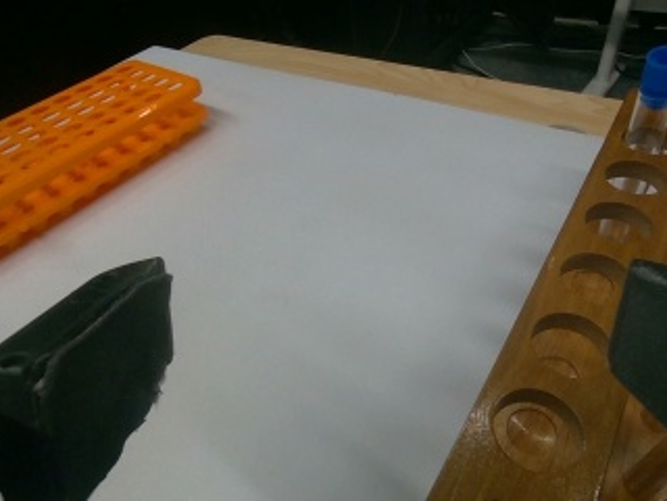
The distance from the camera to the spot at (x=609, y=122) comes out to 15.1 inches.
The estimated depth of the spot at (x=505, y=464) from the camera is 4.5 inches.
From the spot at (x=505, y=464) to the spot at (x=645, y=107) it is 6.0 inches.
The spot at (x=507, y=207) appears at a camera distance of 11.8 inches.
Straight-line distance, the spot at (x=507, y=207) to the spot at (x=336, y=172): 5.2 inches.
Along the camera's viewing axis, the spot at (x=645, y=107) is 7.0 inches out.
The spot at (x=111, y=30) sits 40.3 inches from the camera.
